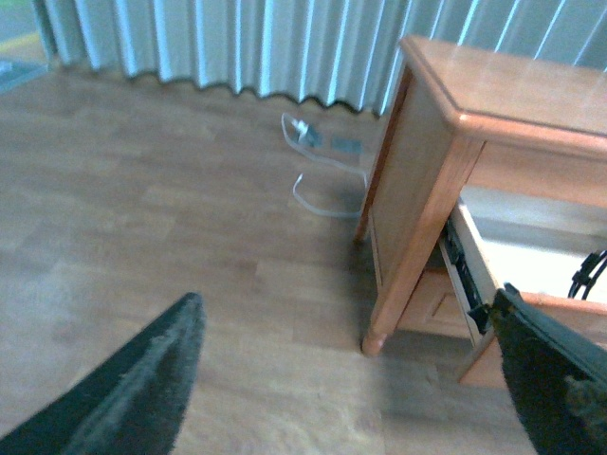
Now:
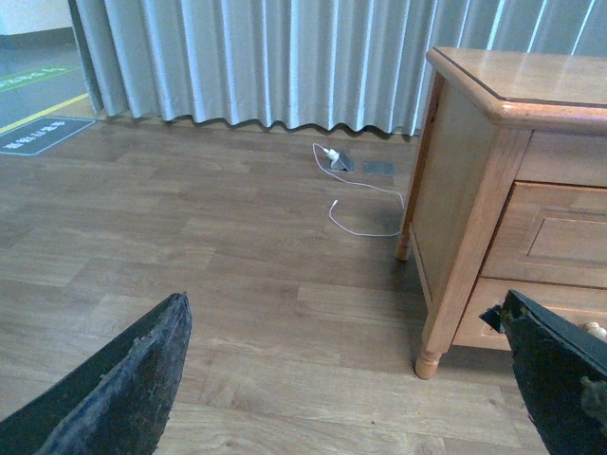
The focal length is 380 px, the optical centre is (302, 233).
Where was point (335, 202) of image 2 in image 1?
[299, 177]
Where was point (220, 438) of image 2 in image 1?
hidden
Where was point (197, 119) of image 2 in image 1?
[162, 77]
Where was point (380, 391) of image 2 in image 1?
[328, 366]
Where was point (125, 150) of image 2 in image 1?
[82, 104]
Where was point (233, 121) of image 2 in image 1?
[201, 83]
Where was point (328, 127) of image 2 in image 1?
[299, 98]
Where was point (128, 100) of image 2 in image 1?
[86, 48]
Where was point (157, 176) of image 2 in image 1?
[117, 137]
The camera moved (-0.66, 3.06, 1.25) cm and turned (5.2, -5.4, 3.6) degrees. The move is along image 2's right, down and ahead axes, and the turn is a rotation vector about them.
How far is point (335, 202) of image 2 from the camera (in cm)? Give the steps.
Same point in image 1: (299, 177)
Lens distortion: small
Corrected for the turn = (299, 177) rotated by (-5.2, 5.4, -3.6) degrees = (332, 211)
Shift in y = 211 - 202 = 9 px, too small to triangulate
Estimated depth ≈ 124.9 cm
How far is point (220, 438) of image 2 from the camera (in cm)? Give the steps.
Same point in image 1: hidden, so can't triangulate
Estimated depth ≈ 59.3 cm
